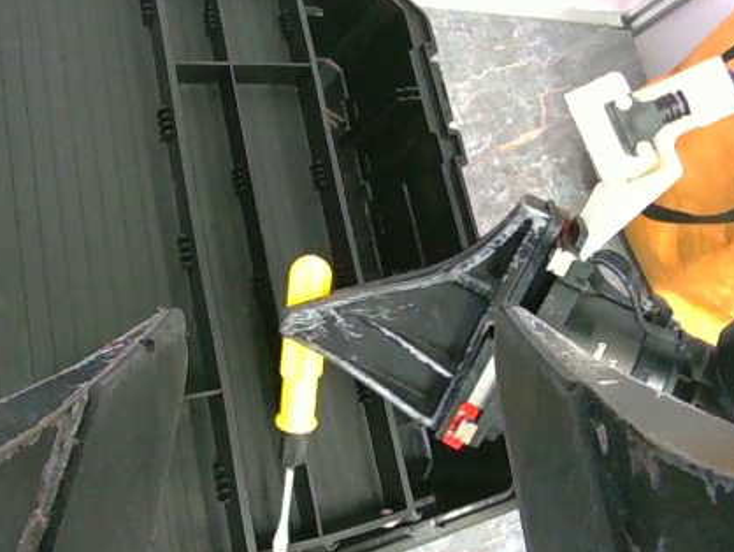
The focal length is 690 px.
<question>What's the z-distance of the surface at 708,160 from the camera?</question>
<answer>68.3 centimeters.</answer>
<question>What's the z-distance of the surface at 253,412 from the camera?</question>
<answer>39.1 centimeters.</answer>
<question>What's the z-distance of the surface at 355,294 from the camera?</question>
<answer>30.4 centimeters.</answer>
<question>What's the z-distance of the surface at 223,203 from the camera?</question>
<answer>41.4 centimeters.</answer>
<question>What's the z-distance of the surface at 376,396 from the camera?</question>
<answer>41.6 centimeters.</answer>
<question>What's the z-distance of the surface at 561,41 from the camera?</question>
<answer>82.8 centimeters.</answer>
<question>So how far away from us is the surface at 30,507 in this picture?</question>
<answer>7.8 centimeters.</answer>
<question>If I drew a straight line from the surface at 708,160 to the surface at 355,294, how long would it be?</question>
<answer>52.6 centimeters.</answer>
